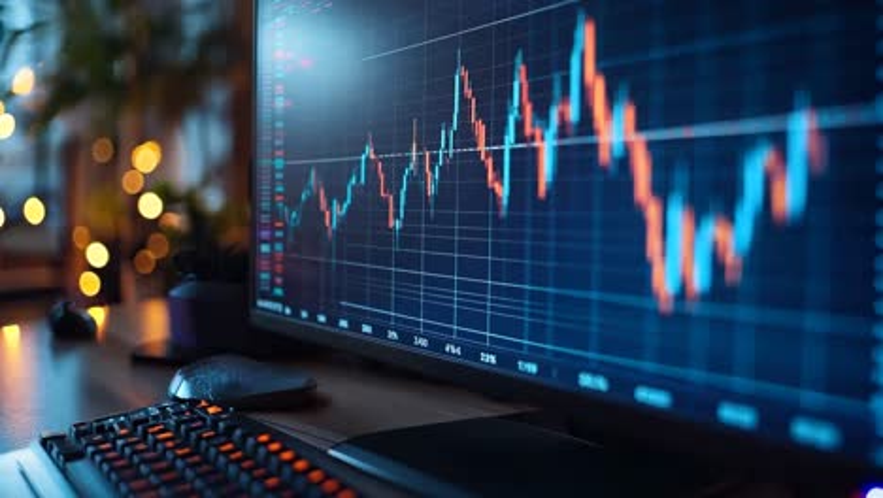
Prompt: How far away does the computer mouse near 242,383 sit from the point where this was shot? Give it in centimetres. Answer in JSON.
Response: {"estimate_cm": 98.7}

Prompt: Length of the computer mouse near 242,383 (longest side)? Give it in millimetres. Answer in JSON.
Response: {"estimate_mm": 110}

